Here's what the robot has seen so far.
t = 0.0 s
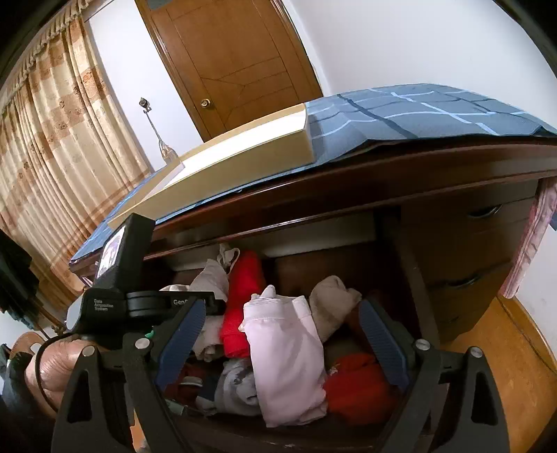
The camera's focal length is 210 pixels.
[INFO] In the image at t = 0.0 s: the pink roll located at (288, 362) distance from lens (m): 0.176
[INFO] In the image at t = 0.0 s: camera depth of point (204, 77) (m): 1.038
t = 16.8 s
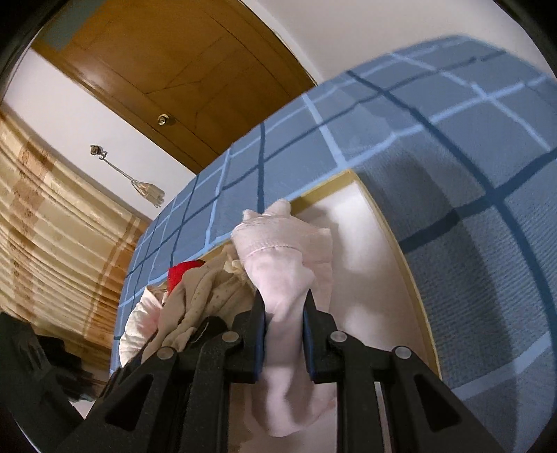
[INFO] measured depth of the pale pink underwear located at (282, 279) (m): 0.102
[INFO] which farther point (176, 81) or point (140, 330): point (176, 81)
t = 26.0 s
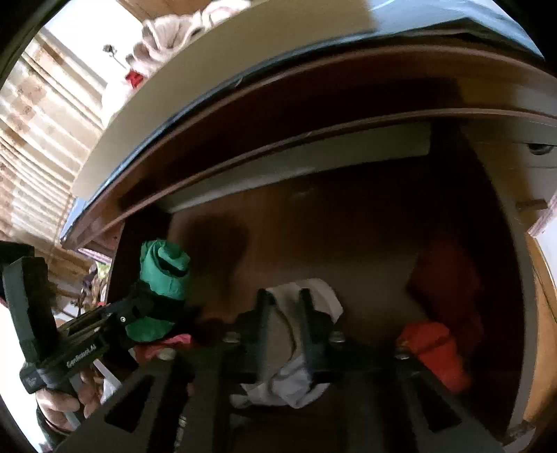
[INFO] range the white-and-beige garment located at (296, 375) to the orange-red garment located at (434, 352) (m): 0.097
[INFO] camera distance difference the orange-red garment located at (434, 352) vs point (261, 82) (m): 0.021
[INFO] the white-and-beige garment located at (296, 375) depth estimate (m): 0.128
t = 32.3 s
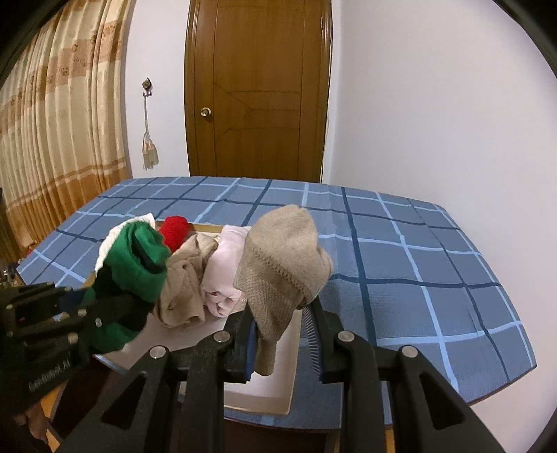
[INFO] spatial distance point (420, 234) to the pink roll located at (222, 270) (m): 0.415
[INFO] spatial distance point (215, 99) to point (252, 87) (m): 0.237
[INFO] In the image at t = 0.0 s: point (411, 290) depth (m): 0.162
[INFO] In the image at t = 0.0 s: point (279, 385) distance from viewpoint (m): 0.163
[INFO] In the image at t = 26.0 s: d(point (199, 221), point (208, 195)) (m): 0.041
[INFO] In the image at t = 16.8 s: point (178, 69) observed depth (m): 0.744
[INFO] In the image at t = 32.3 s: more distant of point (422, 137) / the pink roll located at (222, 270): point (422, 137)
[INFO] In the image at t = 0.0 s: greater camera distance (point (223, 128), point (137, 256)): point (223, 128)
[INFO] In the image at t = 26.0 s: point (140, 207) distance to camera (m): 0.202
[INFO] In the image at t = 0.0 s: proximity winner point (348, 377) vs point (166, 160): point (348, 377)
